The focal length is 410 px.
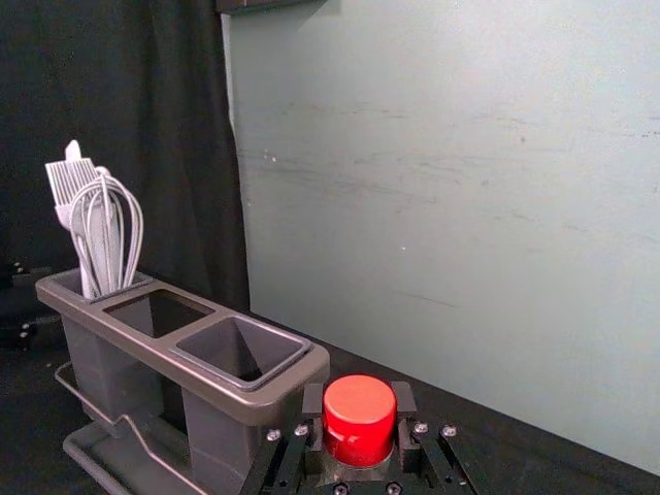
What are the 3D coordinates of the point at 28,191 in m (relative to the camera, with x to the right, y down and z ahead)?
(-0.560, -0.106, 0.749)

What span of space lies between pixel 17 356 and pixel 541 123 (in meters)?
0.75

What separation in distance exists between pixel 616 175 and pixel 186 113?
0.79 metres

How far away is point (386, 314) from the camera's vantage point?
81.9 centimetres

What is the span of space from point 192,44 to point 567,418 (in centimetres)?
98.6

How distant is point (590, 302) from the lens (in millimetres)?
598

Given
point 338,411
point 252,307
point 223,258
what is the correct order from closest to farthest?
point 338,411
point 223,258
point 252,307

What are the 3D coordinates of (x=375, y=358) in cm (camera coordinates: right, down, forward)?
(9.9, 23.5, 86.5)

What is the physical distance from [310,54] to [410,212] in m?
0.35

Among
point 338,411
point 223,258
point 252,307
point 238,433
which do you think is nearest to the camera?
point 338,411

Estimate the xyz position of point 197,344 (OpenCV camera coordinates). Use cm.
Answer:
(-7.7, 5.6, 23.6)

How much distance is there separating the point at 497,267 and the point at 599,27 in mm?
355

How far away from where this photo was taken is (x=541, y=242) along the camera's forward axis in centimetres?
61.7

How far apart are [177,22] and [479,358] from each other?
0.87m

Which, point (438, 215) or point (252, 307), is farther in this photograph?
point (252, 307)

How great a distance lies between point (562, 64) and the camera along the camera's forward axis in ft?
1.78

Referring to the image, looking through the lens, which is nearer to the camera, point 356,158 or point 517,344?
point 517,344

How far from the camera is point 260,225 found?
96.7 centimetres

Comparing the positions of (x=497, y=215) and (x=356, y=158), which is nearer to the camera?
(x=497, y=215)

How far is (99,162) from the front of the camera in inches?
31.89

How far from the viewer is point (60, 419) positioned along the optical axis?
1.267 ft

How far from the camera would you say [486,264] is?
0.68 metres

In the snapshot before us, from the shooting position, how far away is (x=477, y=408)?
411 mm
